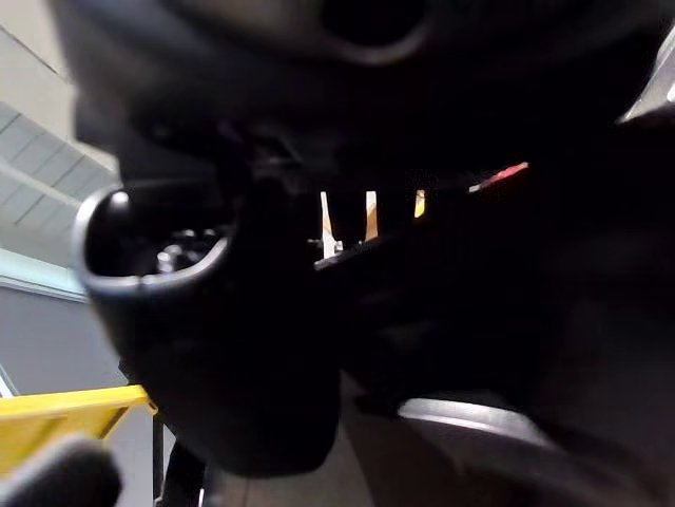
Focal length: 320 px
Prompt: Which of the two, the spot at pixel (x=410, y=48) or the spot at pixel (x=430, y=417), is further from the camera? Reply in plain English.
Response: The more distant is the spot at pixel (x=430, y=417).

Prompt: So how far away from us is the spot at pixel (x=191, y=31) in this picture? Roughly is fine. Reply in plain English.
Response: 43 mm, roughly.

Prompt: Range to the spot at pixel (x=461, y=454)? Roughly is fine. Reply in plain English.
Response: Depth: 78 mm.

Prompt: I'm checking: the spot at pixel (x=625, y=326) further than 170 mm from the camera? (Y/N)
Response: N

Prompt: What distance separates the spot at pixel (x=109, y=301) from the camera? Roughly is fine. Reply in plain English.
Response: Maybe 53 mm.

